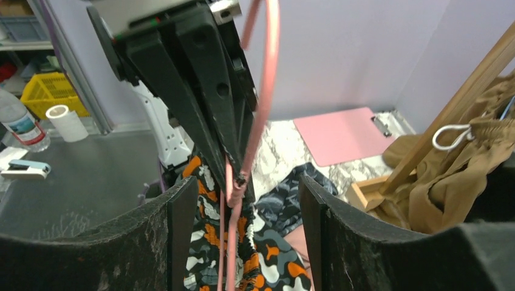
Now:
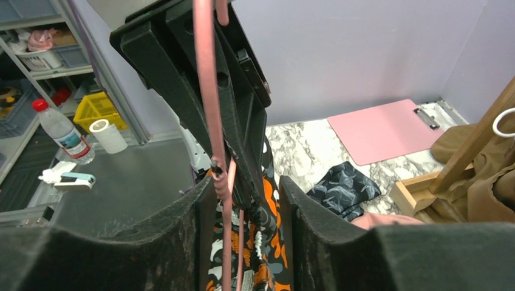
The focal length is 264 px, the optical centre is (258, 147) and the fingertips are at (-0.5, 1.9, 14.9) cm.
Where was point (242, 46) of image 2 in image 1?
[237, 55]
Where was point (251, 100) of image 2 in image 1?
[243, 106]
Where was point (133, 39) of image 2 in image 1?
[142, 47]
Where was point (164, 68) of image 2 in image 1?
[170, 77]
